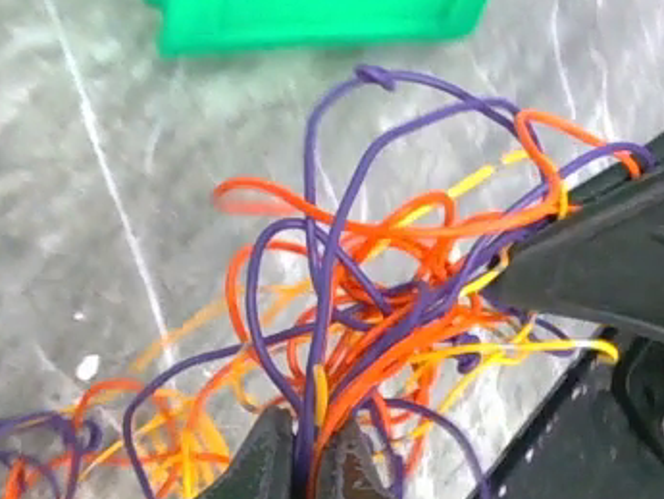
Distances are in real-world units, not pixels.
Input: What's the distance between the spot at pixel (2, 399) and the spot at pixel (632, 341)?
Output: About 0.270 m apart.
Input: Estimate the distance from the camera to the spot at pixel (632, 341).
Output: The depth is 0.374 m.
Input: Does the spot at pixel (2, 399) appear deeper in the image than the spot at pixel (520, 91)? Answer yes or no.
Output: no
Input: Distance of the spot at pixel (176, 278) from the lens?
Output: Approximately 0.267 m.
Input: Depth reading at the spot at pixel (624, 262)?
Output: The camera is 0.180 m from the spot at pixel (624, 262).
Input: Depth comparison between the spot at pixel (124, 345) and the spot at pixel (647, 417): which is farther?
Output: The spot at pixel (647, 417) is further away.
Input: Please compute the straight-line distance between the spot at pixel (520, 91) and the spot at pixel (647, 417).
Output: I'd say 0.154 m.
